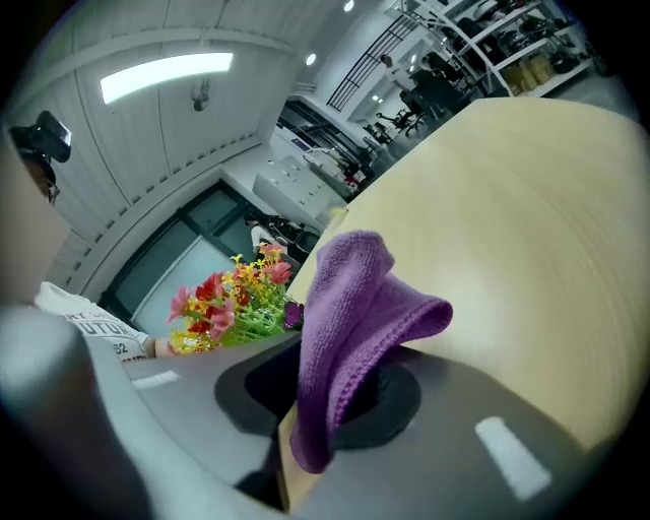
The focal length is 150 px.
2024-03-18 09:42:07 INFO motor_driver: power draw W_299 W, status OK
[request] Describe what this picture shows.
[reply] A gripper holds a folded cloth above a pale tabletop, with a bunch of colourful flowers beside it and a large room with shelves and people in the background.
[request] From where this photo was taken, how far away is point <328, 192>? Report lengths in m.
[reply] That's 2.6 meters.
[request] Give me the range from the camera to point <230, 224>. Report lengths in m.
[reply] Roughly 2.4 meters from the viewpoint.
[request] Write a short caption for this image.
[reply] Cloth held over a table in a workshop
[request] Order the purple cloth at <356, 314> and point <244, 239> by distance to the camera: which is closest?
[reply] The purple cloth at <356, 314>.
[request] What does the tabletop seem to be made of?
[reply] It looks like light-coloured wood or a wood-effect laminate.
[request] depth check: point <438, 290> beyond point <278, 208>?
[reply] nope
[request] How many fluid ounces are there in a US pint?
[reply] There are 16 US fluid ounces in a US pint.
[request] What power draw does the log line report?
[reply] W_299 W
